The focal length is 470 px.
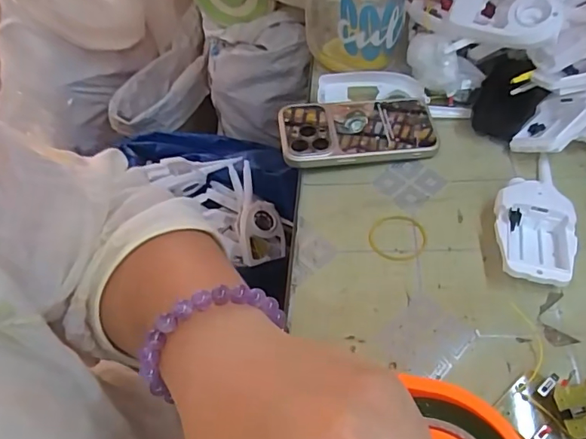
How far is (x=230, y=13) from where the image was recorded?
772 millimetres

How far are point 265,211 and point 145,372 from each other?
451 mm

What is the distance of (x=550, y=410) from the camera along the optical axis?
0.866 ft

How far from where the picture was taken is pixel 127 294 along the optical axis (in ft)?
0.896

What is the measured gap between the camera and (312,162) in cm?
44.6

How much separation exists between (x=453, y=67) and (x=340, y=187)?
0.173m

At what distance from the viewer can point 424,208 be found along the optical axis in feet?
1.350

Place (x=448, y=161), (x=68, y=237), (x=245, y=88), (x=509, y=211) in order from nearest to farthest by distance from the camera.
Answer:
(x=68, y=237) < (x=509, y=211) < (x=448, y=161) < (x=245, y=88)

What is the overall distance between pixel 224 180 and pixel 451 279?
44.3 centimetres

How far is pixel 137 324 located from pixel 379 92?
0.362 metres

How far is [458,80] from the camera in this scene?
0.484 meters

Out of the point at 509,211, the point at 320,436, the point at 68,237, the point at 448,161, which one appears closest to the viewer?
the point at 320,436

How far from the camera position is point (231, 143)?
81.2 cm

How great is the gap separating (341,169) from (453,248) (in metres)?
0.137

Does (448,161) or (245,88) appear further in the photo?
(245,88)

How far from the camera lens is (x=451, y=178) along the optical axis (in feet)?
1.419

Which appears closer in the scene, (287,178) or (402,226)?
(402,226)

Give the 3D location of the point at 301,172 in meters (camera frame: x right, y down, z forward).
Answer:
(0.010, -0.042, 0.452)

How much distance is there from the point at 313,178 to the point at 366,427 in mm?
336

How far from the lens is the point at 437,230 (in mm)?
388

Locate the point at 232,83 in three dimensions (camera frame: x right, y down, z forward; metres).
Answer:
(-0.088, -0.207, 0.792)

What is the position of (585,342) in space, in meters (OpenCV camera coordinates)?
(0.204, 0.086, 0.300)
